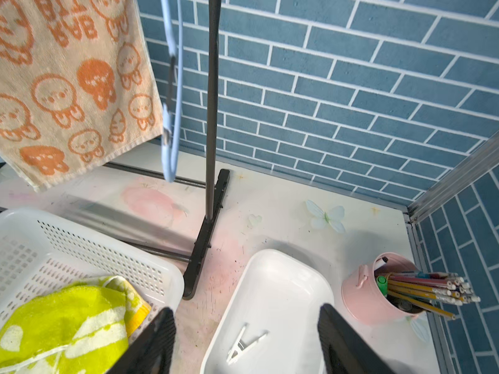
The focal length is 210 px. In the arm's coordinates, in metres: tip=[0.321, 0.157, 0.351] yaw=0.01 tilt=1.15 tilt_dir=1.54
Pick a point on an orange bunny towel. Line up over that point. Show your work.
Orange bunny towel: at (48, 79)
Spot straight below the gripper: (225, 360)
Error right in the image ~ -0.251 m
Error up in the image ~ 0.256 m
Image right, in the arm's axes = (cos(yaw), sin(yaw)) = (cos(0.01), sin(0.01)) = (1.000, 0.010)
Image up, in the arm's axes = (-sin(yaw), cos(yaw)) = (-0.010, 1.000)
Move = error right * image right + error up * image up = -0.251 * (1.000, 0.010) + 0.256 * (-0.010, 1.000) = (-0.254, 0.253) m
Target = tip + move = (0.321, 0.157) + (-0.254, 0.253) = (0.067, 0.410) m
Length of the move = sqrt((-0.254)**2 + 0.253**2) = 0.359 m
Lined up before moving (within 0.02 m)? 0.359 >= 0.02, so no
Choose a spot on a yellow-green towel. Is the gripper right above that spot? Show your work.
Yellow-green towel: at (66, 333)
Spot straight below the gripper: (225, 360)
Error right in the image ~ -0.246 m
Error up in the image ~ 0.026 m
Image right, in the arm's axes = (cos(yaw), sin(yaw)) = (cos(0.01), sin(0.01)) = (1.000, 0.010)
Image up, in the arm's axes = (-sin(yaw), cos(yaw)) = (-0.010, 1.000)
Move = error right * image right + error up * image up = -0.246 * (1.000, 0.010) + 0.026 * (-0.010, 1.000) = (-0.246, 0.024) m
Target = tip + move = (0.321, 0.157) + (-0.246, 0.024) = (0.075, 0.181) m
Length of the move = sqrt((-0.246)**2 + 0.024**2) = 0.247 m
Lined up (within 0.02 m)? 0.247 >= 0.02, so no
